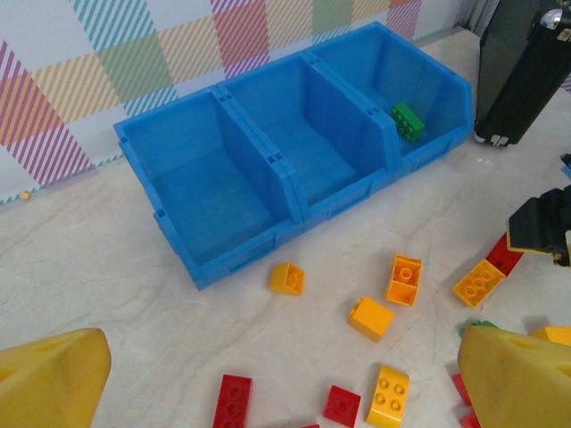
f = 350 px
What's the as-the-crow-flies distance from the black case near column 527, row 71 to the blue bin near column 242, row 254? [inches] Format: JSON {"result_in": 17.2}
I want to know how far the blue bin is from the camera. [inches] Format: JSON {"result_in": 16.7}
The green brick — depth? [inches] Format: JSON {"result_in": 22.2}
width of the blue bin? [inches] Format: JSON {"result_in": 9.8}
